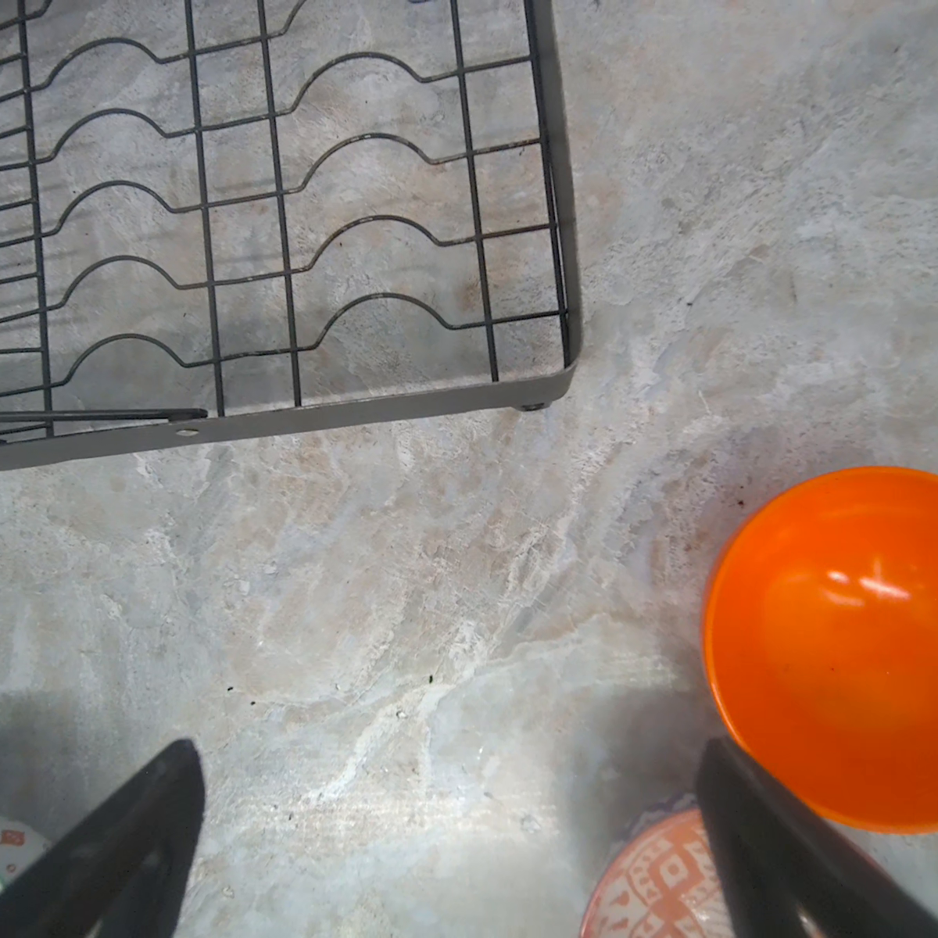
Input: How far left or right of the fingertips is the orange bowl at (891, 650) (centimetres)?
Output: right: 17.2 cm
Input: Report the distance the orange bowl lies ahead of the fingertips along the gripper's heading. Use centimetres.
Output: 8.7 cm
